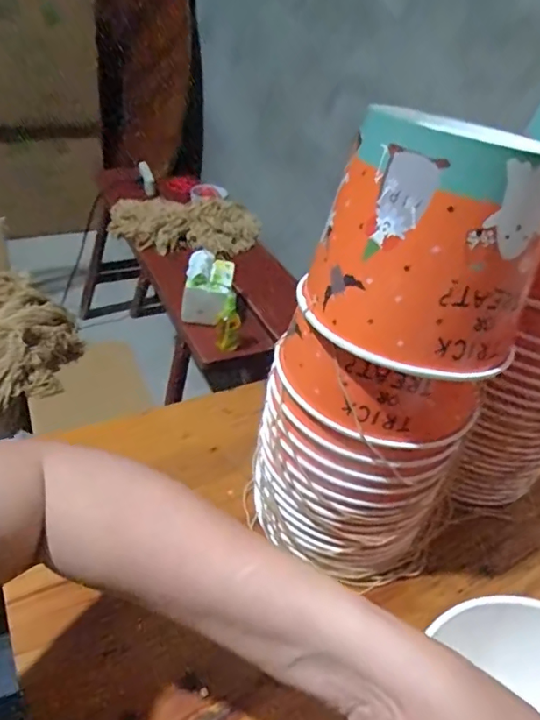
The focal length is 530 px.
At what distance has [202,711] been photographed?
37.4 cm

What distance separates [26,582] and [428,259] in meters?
0.399

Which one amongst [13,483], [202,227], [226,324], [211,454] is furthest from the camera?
[202,227]

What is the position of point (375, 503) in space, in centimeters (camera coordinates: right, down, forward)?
(8.3, 11.3, 41.3)

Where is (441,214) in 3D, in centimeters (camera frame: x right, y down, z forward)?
(9.5, -8.1, 29.3)

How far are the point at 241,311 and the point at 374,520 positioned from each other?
0.632 meters

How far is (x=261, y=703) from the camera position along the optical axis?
38.7 cm

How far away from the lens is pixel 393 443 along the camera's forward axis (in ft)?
1.237

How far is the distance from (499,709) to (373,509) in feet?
0.702

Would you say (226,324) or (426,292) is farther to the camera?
(226,324)

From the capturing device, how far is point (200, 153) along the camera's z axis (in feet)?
5.342

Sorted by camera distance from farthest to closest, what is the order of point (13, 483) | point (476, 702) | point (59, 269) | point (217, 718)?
point (59, 269) → point (217, 718) → point (13, 483) → point (476, 702)

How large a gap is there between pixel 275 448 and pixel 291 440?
0.026 meters

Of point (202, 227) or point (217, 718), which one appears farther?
point (202, 227)

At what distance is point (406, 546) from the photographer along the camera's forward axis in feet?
1.532

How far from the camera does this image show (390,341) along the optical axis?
32.9cm

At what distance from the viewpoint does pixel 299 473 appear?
16.50 inches

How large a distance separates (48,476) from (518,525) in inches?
18.13

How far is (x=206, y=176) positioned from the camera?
5.637 ft

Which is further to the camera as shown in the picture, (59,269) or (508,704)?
(59,269)

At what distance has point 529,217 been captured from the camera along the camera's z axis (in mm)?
296

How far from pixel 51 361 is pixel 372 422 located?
0.785 metres

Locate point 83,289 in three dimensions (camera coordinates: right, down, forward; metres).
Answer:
(-0.625, -0.237, 1.763)
